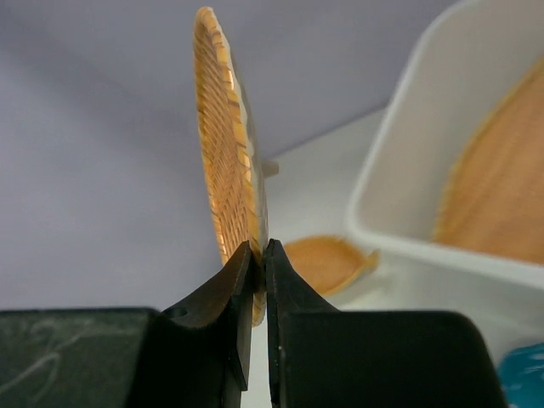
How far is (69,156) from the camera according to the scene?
2.192ft

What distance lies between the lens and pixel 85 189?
0.68 meters

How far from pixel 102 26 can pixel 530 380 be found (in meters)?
0.84

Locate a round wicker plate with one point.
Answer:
(223, 161)

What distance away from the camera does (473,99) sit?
376 millimetres

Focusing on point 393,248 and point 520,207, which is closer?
point 393,248

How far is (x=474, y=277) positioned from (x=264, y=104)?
53.7cm

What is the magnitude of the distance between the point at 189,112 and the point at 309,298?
81.7cm

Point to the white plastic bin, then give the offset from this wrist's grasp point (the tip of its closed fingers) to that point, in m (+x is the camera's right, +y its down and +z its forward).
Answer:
(399, 144), offset (0.130, -0.080, 0.184)

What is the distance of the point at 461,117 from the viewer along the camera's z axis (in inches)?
14.69

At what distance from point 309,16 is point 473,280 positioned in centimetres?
44.7

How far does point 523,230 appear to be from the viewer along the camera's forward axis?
0.28 meters

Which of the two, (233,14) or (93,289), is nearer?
(233,14)

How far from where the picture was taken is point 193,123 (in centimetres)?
85.9

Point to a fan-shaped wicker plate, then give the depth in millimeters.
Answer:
[497,195], 311 millimeters

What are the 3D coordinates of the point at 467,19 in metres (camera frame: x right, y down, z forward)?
(0.198, -0.191, 0.340)

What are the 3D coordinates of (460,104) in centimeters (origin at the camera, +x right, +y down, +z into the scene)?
(20.6, -11.3, 36.8)

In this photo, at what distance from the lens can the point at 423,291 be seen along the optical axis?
39.9cm

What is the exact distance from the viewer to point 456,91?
36.3 centimetres

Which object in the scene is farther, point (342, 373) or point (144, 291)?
point (144, 291)
